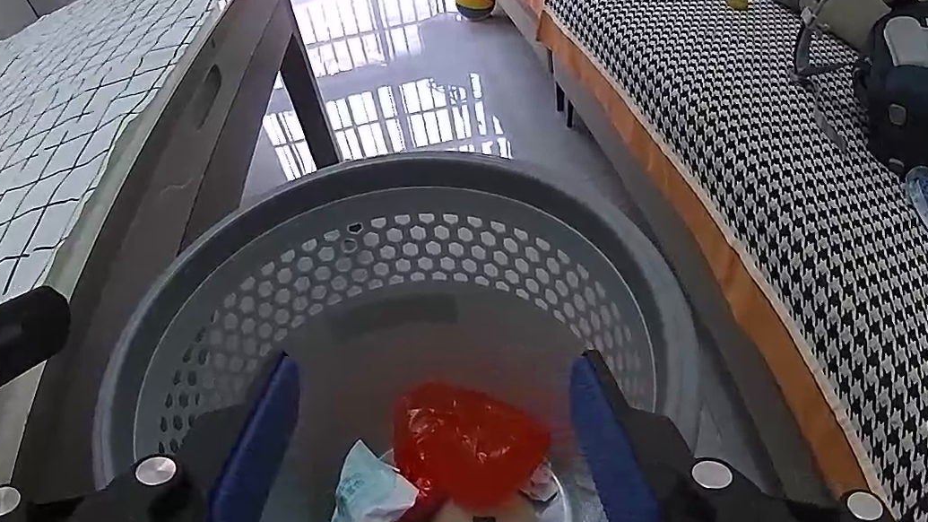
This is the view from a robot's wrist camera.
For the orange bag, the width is 10.9 cm.
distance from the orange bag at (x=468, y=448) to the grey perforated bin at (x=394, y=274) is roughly 12.6 cm
